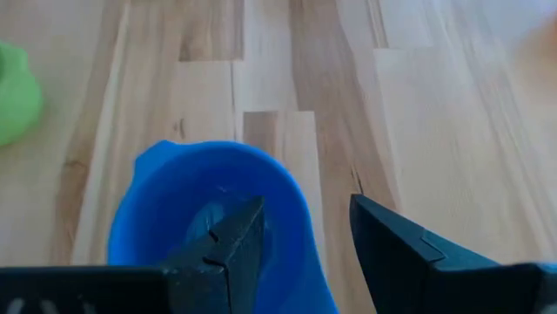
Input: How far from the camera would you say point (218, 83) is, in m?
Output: Approx. 0.182 m
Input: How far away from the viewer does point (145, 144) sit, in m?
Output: Approx. 0.167 m
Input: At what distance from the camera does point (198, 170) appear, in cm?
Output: Approx. 12.5 cm
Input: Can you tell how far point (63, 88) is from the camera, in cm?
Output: Approx. 17.9 cm
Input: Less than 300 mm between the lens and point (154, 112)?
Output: Yes
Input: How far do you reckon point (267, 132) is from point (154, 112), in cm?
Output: Approx. 7.2 cm
